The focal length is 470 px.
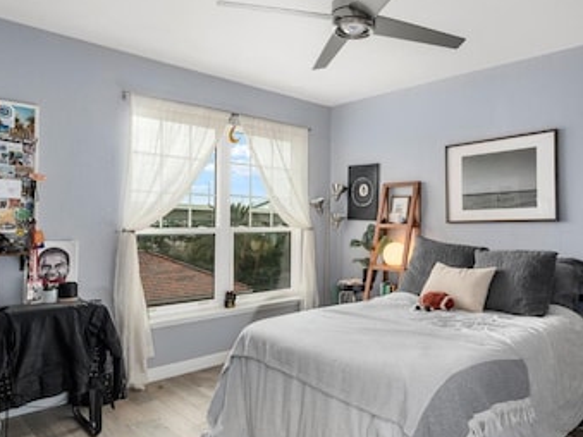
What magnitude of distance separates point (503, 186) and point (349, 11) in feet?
7.01

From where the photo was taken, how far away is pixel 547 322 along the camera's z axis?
2511 millimetres

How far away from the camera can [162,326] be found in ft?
13.2

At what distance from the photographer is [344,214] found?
5053 millimetres

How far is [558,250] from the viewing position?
3.21m

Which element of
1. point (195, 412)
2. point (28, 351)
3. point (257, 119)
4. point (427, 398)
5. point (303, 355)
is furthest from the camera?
point (257, 119)

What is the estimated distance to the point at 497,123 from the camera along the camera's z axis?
3625mm

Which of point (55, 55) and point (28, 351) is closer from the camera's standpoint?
point (28, 351)

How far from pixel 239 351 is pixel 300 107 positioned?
302cm

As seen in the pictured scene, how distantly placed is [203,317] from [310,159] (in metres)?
1.94

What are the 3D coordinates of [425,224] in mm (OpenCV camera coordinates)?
(1260, 56, 4202)

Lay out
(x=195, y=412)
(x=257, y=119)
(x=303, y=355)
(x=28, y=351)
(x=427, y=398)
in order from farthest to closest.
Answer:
1. (x=257, y=119)
2. (x=195, y=412)
3. (x=28, y=351)
4. (x=303, y=355)
5. (x=427, y=398)

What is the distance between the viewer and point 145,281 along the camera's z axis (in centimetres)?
410

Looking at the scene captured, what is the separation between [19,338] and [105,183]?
1.34 meters

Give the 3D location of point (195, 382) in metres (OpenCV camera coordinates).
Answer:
(-0.72, 1.30, 3.93)

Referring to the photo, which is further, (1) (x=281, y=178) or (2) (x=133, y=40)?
(1) (x=281, y=178)

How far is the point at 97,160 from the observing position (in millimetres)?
3757

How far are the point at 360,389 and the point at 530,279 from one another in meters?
1.54

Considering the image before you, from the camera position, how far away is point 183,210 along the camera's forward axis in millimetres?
4270

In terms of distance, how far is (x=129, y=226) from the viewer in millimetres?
3864

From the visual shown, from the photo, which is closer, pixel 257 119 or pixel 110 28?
pixel 110 28

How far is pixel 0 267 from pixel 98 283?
0.60 metres

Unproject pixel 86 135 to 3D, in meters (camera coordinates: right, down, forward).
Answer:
(-1.42, -0.60, 3.72)
